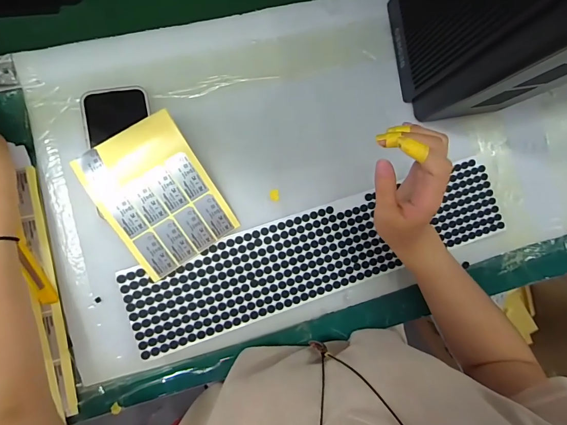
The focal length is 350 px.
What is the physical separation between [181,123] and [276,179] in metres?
0.132

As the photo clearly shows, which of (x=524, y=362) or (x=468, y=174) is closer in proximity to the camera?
(x=524, y=362)

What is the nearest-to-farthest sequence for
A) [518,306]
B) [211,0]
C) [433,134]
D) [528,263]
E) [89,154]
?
[433,134] < [89,154] < [528,263] < [211,0] < [518,306]

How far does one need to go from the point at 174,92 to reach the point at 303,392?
35.6 cm

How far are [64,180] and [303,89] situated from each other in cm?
30.9

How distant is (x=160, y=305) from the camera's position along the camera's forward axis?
41.2 cm

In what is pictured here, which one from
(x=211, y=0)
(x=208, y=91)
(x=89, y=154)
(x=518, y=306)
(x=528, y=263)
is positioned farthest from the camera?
(x=518, y=306)

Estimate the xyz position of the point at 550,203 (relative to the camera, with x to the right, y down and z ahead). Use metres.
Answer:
(0.376, -0.013, 0.491)

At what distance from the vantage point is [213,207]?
0.413 metres

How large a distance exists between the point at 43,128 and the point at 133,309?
23.5 centimetres

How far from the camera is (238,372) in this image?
13.43 inches

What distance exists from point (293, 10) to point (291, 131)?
153mm

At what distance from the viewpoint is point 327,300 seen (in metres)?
0.439

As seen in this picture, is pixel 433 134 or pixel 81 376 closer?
pixel 433 134

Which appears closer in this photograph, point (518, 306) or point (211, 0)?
point (211, 0)

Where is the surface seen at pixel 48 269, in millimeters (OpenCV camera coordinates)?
(-270, 66, 404)

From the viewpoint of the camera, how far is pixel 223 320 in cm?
42.0

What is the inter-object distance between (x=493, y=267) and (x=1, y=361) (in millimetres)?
558

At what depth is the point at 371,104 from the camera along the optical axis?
1.521ft

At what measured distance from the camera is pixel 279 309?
428 mm

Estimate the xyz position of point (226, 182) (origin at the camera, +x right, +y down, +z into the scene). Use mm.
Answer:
(-69, -37, 430)

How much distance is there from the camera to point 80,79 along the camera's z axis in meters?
0.409

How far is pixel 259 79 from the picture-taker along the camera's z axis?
437mm
